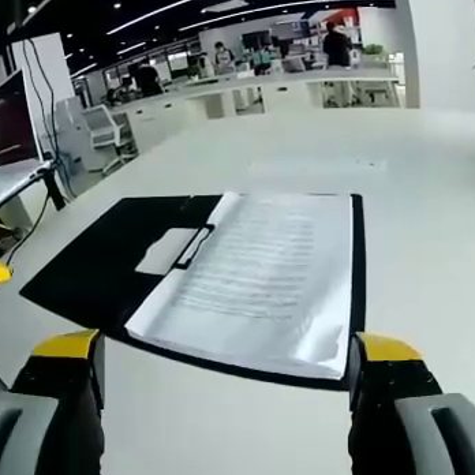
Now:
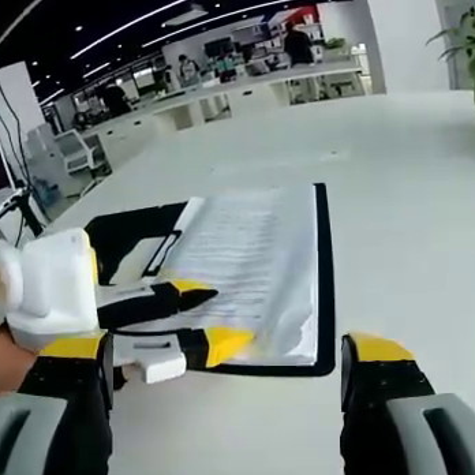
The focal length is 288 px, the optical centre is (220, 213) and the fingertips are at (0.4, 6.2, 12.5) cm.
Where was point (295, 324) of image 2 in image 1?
[327, 333]
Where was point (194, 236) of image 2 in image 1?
[227, 233]
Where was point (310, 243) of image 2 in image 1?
[344, 254]
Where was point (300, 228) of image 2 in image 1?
[335, 237]
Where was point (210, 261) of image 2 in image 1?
[243, 260]
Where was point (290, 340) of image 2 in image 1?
[321, 350]
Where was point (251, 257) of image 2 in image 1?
[285, 260]
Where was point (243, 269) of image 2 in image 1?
[276, 272]
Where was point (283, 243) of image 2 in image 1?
[317, 250]
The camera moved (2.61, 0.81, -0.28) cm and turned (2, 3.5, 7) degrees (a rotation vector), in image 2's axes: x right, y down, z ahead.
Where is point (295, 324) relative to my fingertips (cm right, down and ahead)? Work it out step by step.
Match in image 1: (327, 333)
Lens distortion: too large to triangulate
Depth by eye ≈ 21.9 cm
Right of the camera ≈ 6.1 cm
Down from the camera ≈ 9.1 cm
Offset = (right, down, depth) − fingertips = (6.1, 9.1, 21.9) − (0.4, 6.2, 12.5) = (5.7, 2.9, 9.4) cm
Between the fingers? no
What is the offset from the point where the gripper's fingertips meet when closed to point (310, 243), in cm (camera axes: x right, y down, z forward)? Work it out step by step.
Match in image 1: (344, 254)
Lens distortion: too large to triangulate
Depth by eye ≈ 31.1 cm
Right of the camera ≈ 10.1 cm
Down from the camera ≈ 3.4 cm
Offset = (right, down, depth) − fingertips = (10.1, 3.4, 31.1) − (0.4, 6.2, 12.5) = (9.7, -2.8, 18.6) cm
Between the fingers? no
